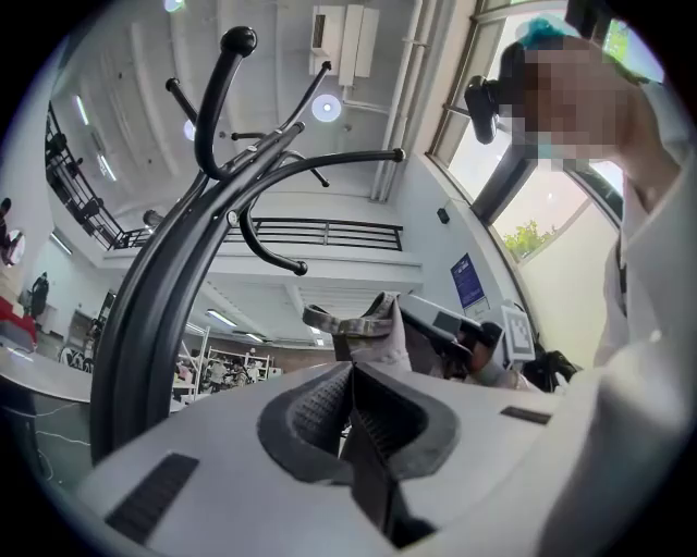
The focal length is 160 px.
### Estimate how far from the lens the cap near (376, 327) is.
Roughly 0.15 m

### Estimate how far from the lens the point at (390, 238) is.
Roughly 3.00 m

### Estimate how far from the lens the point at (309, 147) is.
Roughly 3.53 m

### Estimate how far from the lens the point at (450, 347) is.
Roughly 0.15 m

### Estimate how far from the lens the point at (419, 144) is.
Roughly 2.42 m

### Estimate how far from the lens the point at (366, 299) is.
Roughly 3.46 m

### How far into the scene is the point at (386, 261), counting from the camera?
Roughly 2.34 m

